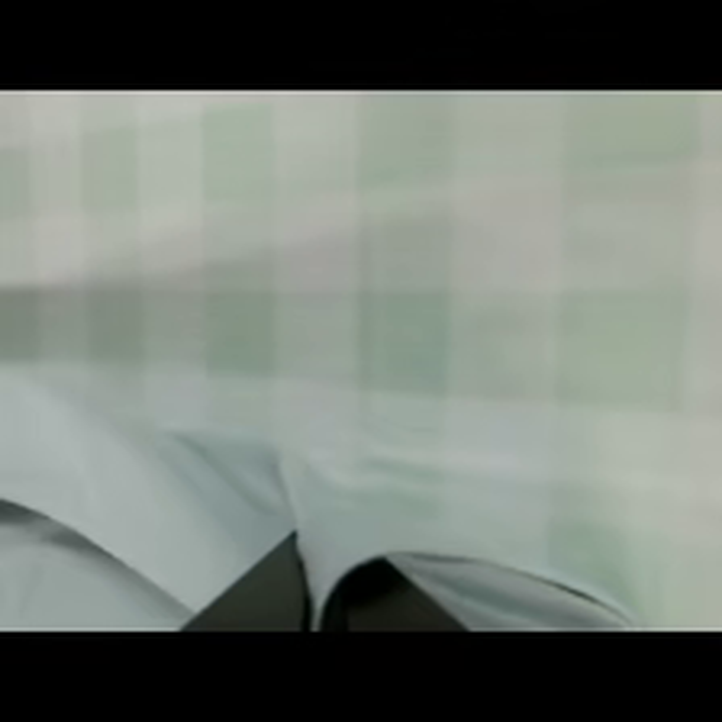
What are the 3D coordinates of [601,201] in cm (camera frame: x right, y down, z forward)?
(9.1, -6.3, 23.5)

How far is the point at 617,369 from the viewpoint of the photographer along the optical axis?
0.782ft

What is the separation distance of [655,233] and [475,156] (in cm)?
6.5

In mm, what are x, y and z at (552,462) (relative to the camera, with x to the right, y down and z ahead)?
(82, 21, 253)

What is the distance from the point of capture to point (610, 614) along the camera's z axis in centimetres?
24.8

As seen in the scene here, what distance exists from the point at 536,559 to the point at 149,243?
0.219m

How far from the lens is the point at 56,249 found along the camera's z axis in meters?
0.381

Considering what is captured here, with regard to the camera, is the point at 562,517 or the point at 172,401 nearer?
the point at 562,517

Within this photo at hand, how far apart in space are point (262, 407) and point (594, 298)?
0.143 metres

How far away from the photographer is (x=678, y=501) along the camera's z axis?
0.233 meters

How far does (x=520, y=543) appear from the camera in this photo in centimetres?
26.3

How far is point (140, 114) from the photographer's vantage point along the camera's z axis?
0.339 metres

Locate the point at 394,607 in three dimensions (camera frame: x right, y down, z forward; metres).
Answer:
(0.016, 0.039, 0.141)

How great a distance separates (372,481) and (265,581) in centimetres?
14.5

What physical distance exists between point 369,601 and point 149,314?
238mm

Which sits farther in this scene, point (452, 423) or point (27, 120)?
point (27, 120)

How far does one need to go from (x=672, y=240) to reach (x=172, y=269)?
0.208m

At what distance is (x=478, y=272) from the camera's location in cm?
25.9

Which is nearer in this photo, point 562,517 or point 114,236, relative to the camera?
point 562,517

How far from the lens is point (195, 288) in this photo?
33.2 centimetres

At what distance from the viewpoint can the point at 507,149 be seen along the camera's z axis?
24.9 cm
